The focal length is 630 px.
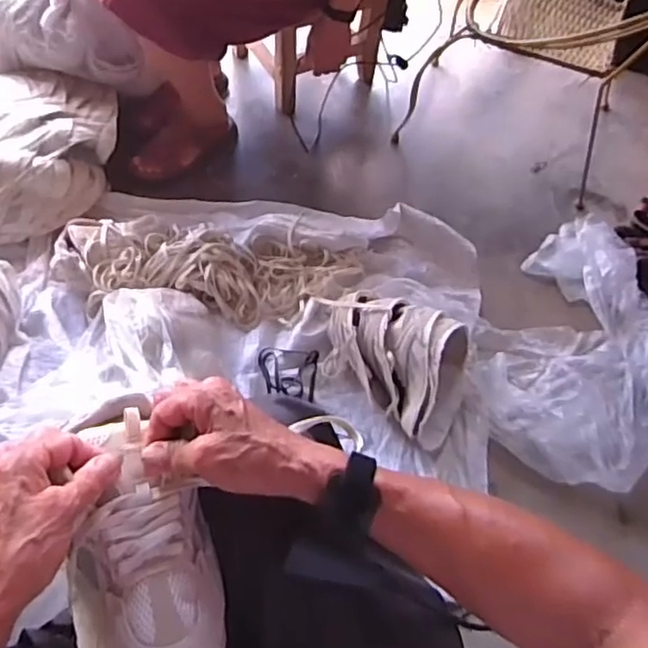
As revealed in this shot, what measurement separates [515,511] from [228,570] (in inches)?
8.86

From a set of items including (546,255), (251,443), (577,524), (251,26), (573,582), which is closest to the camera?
(573,582)

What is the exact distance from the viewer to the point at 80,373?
102.1 centimetres

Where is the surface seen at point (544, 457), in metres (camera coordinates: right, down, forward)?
(0.363, 0.216, 1.096)

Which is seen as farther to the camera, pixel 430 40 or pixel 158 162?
pixel 430 40

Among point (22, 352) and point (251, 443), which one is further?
point (22, 352)

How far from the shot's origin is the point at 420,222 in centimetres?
131.8

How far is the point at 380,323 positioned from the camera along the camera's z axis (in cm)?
107.3

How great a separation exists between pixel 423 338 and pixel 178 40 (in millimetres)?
688

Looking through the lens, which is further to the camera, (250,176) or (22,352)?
(250,176)

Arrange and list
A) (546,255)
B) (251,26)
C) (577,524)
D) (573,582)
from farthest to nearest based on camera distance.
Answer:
1. (546,255)
2. (251,26)
3. (577,524)
4. (573,582)

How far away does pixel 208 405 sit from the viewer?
1.506ft

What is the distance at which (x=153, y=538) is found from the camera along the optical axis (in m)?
0.474

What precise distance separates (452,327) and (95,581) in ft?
2.354

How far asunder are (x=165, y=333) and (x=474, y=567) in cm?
64.4

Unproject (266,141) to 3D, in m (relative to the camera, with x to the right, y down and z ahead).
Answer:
(-0.130, -0.414, 1.396)

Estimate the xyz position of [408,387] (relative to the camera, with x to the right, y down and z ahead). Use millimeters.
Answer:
(135, 99, 1056)

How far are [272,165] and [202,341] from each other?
51.2 cm

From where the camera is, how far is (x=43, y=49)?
120.2 cm

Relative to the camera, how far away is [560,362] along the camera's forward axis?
3.786 ft

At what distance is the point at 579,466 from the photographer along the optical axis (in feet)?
3.521

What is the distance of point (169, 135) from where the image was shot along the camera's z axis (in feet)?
4.252

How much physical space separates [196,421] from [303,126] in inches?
48.91
